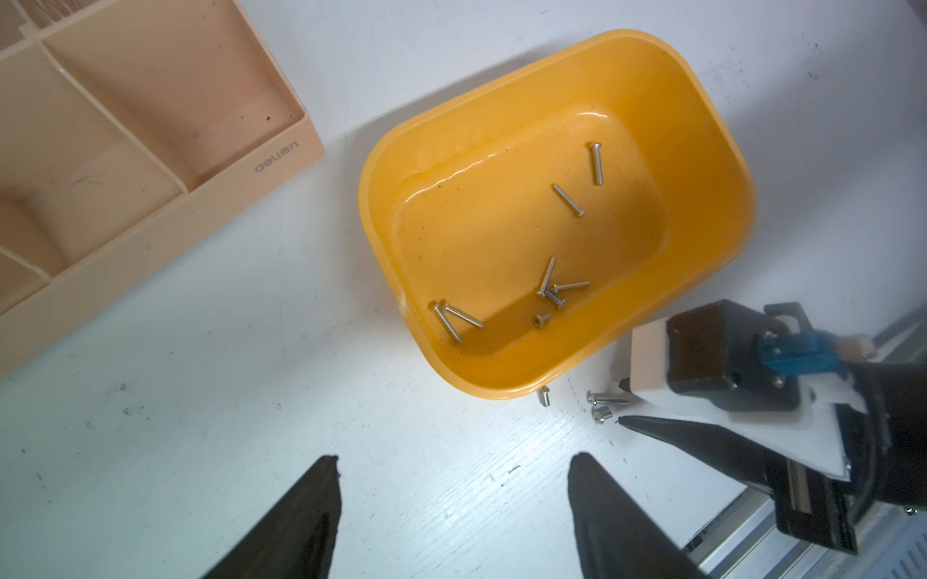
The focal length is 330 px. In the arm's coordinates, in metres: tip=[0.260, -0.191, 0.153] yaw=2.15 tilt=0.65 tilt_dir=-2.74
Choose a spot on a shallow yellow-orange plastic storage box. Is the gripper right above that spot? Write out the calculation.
Shallow yellow-orange plastic storage box: at (465, 215)
Spot straight below the gripper: (432, 395)
Offset right in the image ≈ 0.024 m
Offset up in the image ≈ 0.126 m
Image right, in the arm's axes = (cos(yaw), sin(yaw)) = (cos(2.15), sin(2.15)) = (-0.547, 0.837)
Image up, in the arm's axes = (-sin(yaw), cos(yaw)) = (-0.837, -0.547)
Move = offset right × image right + offset up × image up = 0.024 × (-0.547, 0.837) + 0.126 × (-0.837, -0.547) = (-0.119, -0.049) m
Target = tip + move = (0.260, -0.191) + (-0.119, -0.049) = (0.141, -0.240) m
Length of the move = √((-0.119)² + (-0.049)²) = 0.129 m
Lined up (within 0.02 m)? 0.129 ≥ 0.02, so no
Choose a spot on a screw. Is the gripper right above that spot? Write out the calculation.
Screw: at (558, 189)
Spot straight below the gripper: (432, 395)
Offset right in the image ≈ 0.100 m
Offset up in the image ≈ 0.150 m
Image right, in the arm's axes = (cos(yaw), sin(yaw)) = (cos(2.15), sin(2.15)) = (-0.547, 0.837)
Image up, in the arm's axes = (-sin(yaw), cos(yaw)) = (-0.837, -0.547)
Move = offset right × image right + offset up × image up = 0.100 × (-0.547, 0.837) + 0.150 × (-0.837, -0.547) = (-0.180, 0.002) m
Target = tip + move = (0.260, -0.191) + (-0.180, 0.002) = (0.080, -0.189) m
Length of the move = √((-0.180)² + 0.002²) = 0.180 m
Lined up (within 0.02 m)? 0.180 ≥ 0.02, so no
